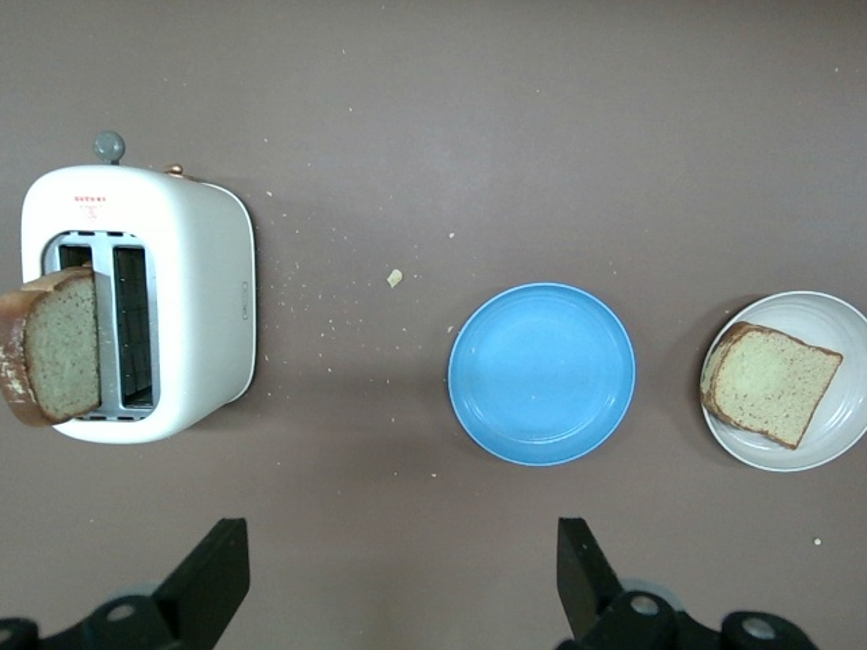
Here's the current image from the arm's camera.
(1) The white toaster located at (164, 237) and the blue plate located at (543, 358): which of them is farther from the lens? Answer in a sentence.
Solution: Comparing how far the white toaster located at (164, 237) and the blue plate located at (543, 358) are from the camera, the farther is the blue plate.
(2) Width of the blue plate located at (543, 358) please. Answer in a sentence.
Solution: The blue plate located at (543, 358) is roughly 19.6 cm across.
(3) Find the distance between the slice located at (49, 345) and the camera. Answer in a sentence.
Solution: From the viewpoint of this photo, the slice located at (49, 345) is 36.1 cm away.
